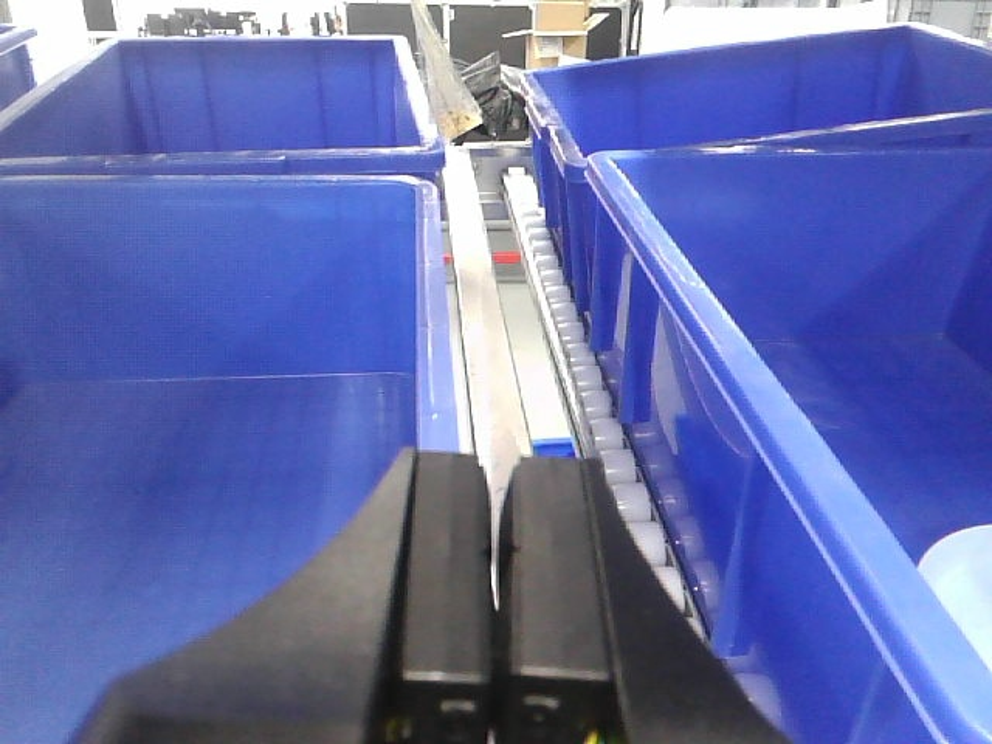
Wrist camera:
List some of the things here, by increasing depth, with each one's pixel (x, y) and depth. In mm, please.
- white round object: [955, 568], 425 mm
- white round object: [668, 577], 430 mm
- white round object: [648, 537], 461 mm
- white round object: [633, 499], 490 mm
- white round object: [619, 465], 519 mm
- white round object: [606, 433], 549 mm
- blue plastic bin: [203, 380], 569 mm
- white round object: [597, 403], 579 mm
- white round object: [585, 377], 612 mm
- blue plastic bin: [803, 338], 652 mm
- white round object: [571, 332], 670 mm
- white round object: [561, 312], 701 mm
- white round object: [554, 295], 732 mm
- clear plastic bag: [456, 110], 741 mm
- white round object: [554, 276], 764 mm
- blue plastic bin: [812, 82], 877 mm
- blue plastic bin: [211, 106], 929 mm

